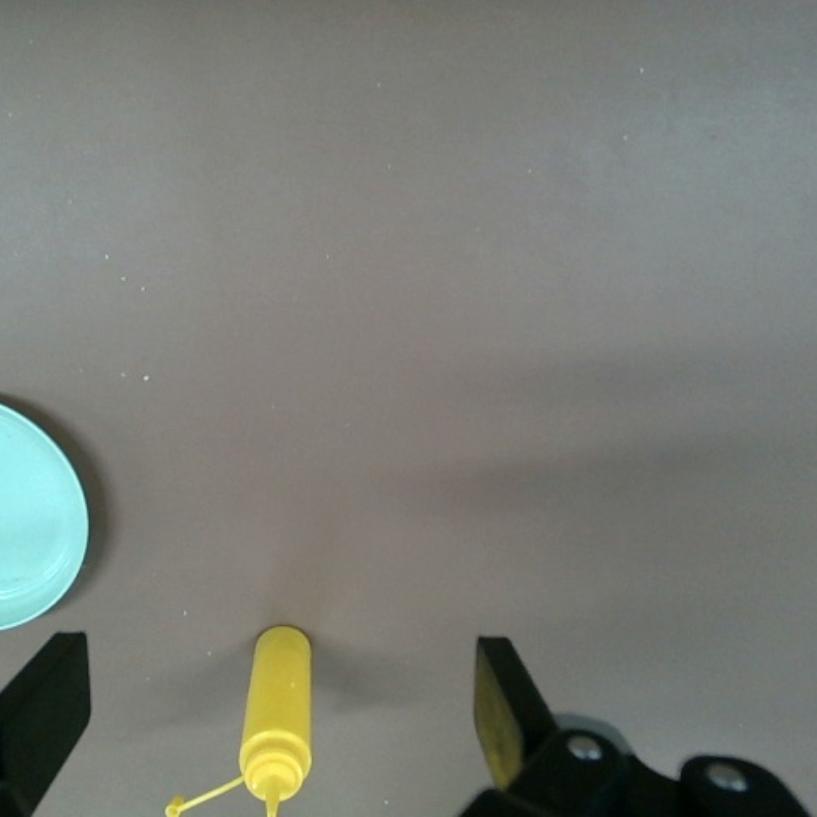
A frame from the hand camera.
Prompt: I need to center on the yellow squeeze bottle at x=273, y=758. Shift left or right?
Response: Pretty sure it's left.

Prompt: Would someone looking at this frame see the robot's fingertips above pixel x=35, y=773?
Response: Yes.

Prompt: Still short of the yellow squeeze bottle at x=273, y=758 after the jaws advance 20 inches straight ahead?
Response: no

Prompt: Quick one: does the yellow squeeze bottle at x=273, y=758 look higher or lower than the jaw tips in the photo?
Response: In the photo, the yellow squeeze bottle at x=273, y=758 appears lower than the jaw tips.

